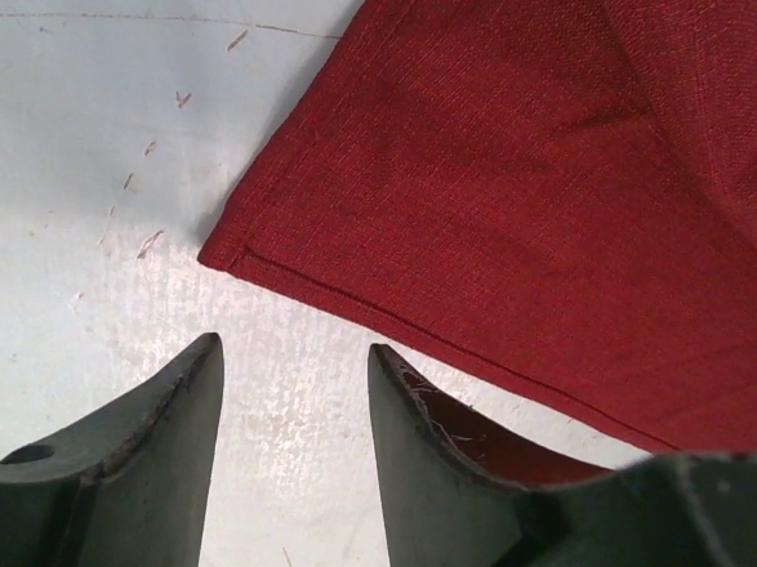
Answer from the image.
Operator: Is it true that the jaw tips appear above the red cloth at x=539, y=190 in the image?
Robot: No.
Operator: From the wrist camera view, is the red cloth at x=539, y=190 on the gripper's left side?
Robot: No.
